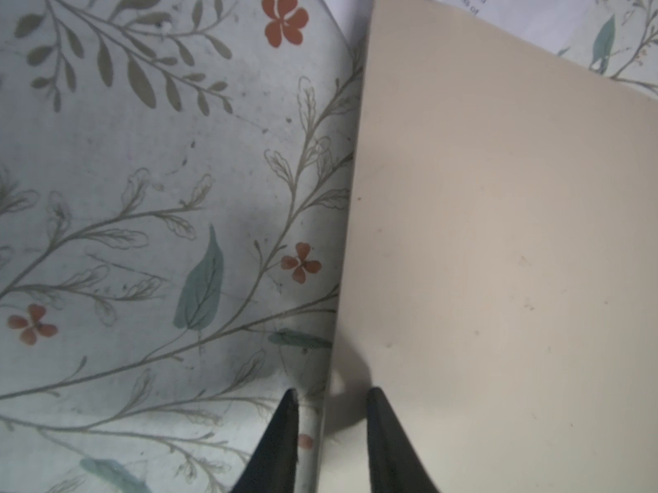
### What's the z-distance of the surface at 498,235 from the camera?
0.111 meters.

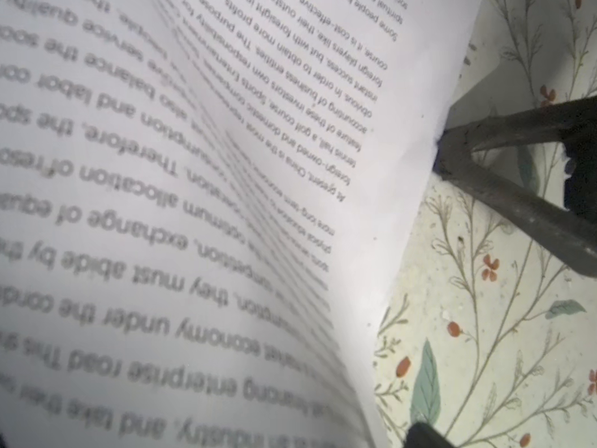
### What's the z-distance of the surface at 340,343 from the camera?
0.143 meters.

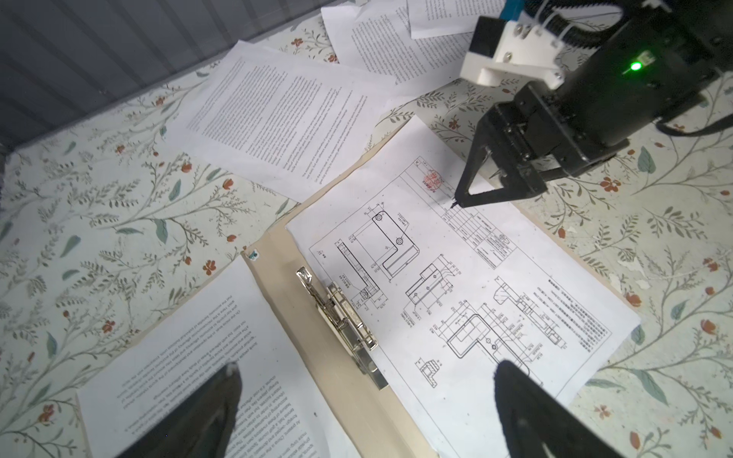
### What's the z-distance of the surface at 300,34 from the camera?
0.428 meters.

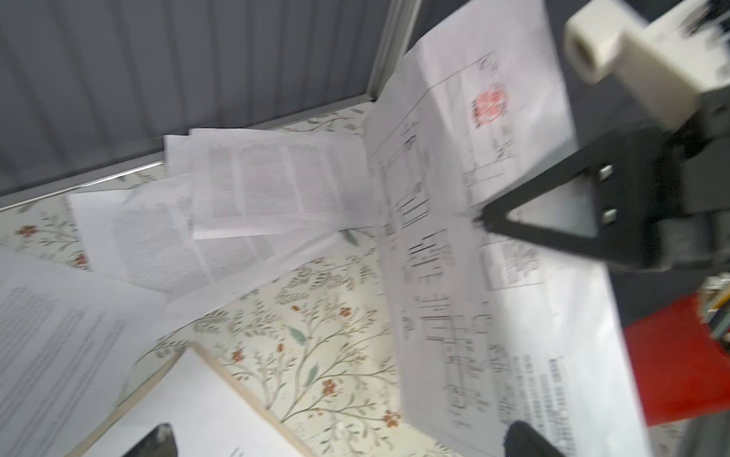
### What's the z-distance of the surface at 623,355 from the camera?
0.186 meters.

